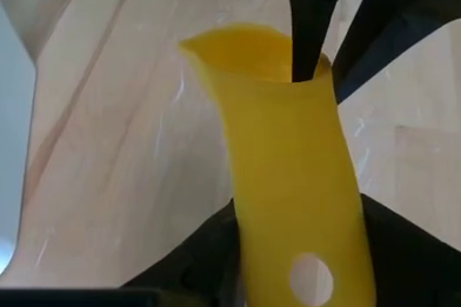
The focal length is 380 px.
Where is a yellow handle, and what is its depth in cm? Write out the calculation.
Pixel: (296, 201)
Edges: (234, 194), (351, 164)
Span in the image = √((351 − 234)² + (194 − 164)²) = 121 px
Real span ≈ 3.3 cm
Distance from the camera = focal length × real span ÷ span in the image = 380 × 3.3 ÷ 121 = 10.4 cm
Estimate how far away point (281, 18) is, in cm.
33.0
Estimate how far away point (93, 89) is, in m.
0.290
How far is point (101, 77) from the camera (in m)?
0.295
